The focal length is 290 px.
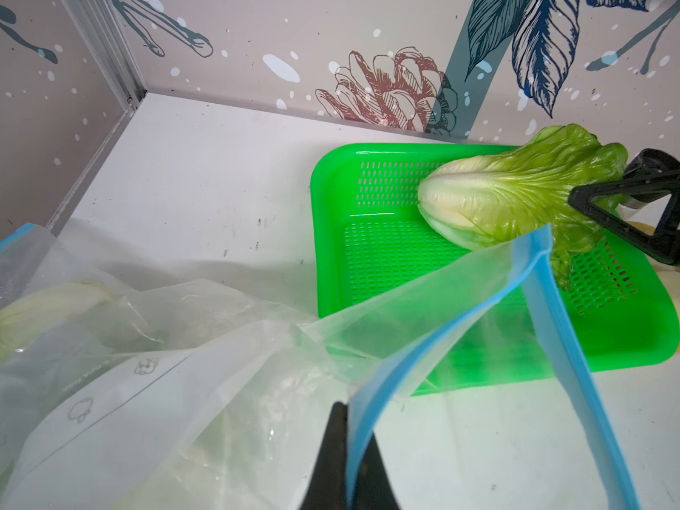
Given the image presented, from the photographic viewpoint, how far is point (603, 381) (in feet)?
1.168

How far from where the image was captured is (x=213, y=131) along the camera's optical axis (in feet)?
1.536

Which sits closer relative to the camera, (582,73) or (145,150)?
(145,150)

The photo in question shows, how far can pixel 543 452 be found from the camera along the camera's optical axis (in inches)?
12.29

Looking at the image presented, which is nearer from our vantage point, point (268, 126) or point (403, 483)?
point (403, 483)

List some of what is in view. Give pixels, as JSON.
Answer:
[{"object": "clear zipper bag", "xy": [167, 352]}, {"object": "green mesh basket", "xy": [334, 247]}]

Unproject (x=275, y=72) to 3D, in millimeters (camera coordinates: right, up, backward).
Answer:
(-112, 300, -496)

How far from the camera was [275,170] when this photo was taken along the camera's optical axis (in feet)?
1.462

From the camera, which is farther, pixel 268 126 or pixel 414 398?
pixel 268 126

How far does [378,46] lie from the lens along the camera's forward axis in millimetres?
459

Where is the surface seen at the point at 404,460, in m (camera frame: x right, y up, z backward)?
(0.066, -0.195, -0.294)

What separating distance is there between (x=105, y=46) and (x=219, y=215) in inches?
13.10

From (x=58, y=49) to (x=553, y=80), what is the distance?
0.763 metres

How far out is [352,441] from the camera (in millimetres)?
75

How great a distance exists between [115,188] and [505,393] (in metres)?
0.562

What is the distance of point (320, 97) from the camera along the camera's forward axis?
527 mm

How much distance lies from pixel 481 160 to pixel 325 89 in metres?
0.320

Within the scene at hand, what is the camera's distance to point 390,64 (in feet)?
1.566
